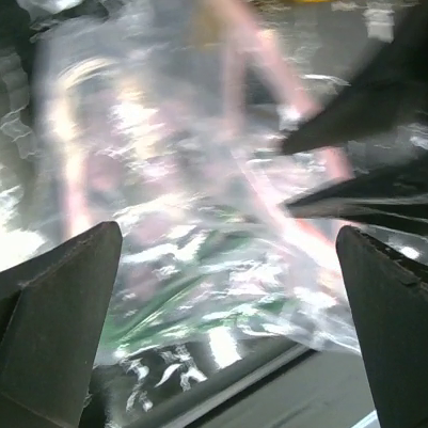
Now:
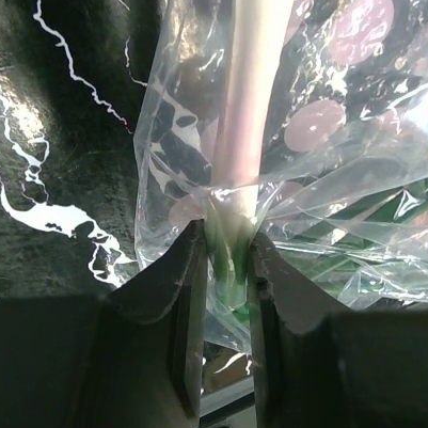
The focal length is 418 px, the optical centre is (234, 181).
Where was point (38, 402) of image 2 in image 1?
on the gripper
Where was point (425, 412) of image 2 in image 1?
on the gripper
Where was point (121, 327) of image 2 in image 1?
on the gripper
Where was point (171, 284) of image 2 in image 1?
on the gripper
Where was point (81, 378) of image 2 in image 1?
on the gripper
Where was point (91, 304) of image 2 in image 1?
on the gripper
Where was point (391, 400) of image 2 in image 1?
on the gripper
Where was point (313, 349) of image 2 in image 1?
on the gripper
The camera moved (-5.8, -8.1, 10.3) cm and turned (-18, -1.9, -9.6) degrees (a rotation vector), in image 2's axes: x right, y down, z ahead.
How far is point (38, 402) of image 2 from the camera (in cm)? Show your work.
Same point in image 1: it moves with the camera, so can't triangulate
Estimated depth ≈ 3.0 cm
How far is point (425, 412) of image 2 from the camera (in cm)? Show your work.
Same point in image 1: it moves with the camera, so can't triangulate
Estimated depth ≈ 2.9 cm
